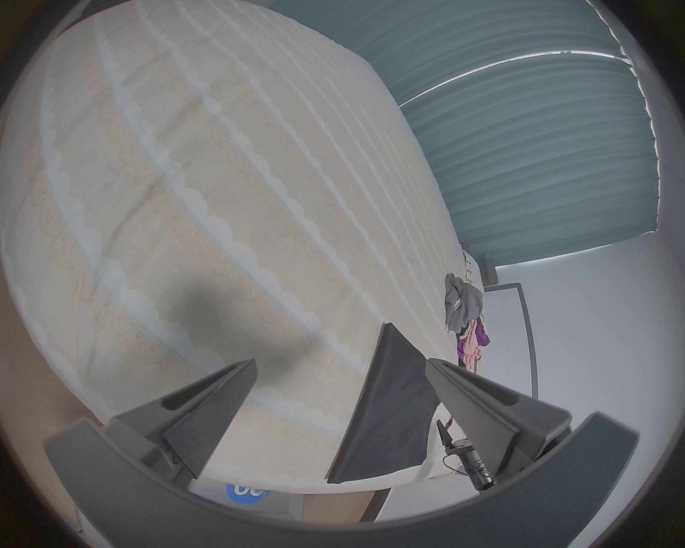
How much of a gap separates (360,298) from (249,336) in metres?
0.144

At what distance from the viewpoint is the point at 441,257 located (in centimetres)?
64.6

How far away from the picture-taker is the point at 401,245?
362mm

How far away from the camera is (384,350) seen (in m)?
0.244

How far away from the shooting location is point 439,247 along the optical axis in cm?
63.8

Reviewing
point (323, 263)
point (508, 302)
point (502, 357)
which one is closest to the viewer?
point (323, 263)

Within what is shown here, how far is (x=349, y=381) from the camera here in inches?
7.83

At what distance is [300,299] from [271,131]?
187mm

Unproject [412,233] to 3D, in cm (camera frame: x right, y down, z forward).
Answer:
(17.1, -9.8, 42.7)

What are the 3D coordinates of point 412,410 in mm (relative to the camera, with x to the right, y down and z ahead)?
(125, 242, 271)

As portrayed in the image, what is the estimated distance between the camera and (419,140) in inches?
46.99

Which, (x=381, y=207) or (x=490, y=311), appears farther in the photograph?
(x=490, y=311)

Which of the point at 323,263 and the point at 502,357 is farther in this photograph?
the point at 502,357

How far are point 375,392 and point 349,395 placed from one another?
3.7 cm

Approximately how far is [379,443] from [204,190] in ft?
1.128

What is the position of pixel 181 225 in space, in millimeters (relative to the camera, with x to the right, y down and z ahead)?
(-113, -34, 103)

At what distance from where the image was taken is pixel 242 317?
129 millimetres

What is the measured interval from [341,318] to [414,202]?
0.439 metres

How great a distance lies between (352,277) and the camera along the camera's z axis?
23.2cm

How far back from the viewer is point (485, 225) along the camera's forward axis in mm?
1389

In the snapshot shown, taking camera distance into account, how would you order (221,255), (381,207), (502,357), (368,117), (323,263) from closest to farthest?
(221,255), (323,263), (381,207), (368,117), (502,357)

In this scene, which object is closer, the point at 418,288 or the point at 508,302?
the point at 418,288

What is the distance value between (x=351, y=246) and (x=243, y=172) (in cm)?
15.0
